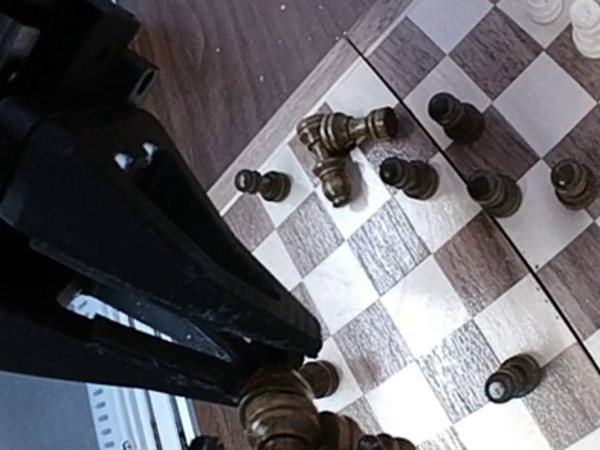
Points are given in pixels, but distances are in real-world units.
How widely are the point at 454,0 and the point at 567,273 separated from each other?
0.123 metres

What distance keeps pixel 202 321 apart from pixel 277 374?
0.022 metres

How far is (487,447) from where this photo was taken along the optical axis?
0.175 metres

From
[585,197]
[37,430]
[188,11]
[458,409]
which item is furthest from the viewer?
[37,430]

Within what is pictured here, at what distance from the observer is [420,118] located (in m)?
0.209

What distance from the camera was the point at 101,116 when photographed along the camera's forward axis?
0.113 metres

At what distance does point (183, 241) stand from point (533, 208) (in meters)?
0.131

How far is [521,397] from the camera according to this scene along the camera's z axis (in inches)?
6.68

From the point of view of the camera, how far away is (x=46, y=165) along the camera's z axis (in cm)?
8.3

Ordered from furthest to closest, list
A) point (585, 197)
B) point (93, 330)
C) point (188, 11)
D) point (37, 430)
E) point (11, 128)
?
point (37, 430), point (188, 11), point (585, 197), point (93, 330), point (11, 128)

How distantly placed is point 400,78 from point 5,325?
18.3 centimetres

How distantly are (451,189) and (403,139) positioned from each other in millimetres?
32

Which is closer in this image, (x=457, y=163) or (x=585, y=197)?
(x=585, y=197)

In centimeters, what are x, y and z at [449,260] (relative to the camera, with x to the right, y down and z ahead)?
(5.8, 1.4, 19.6)

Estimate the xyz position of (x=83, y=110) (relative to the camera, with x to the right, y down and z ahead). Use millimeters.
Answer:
(-50, -26, 110)

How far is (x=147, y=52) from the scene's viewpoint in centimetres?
40.5

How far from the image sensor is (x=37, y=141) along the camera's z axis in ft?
0.268

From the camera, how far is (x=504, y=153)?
0.606 ft

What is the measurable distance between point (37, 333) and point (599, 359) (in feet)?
0.551

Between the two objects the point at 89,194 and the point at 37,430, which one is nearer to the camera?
the point at 89,194

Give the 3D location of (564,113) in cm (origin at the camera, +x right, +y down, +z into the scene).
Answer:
(9.7, -3.9, 17.0)

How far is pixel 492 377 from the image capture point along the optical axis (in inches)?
6.03

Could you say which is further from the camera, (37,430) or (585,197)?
(37,430)
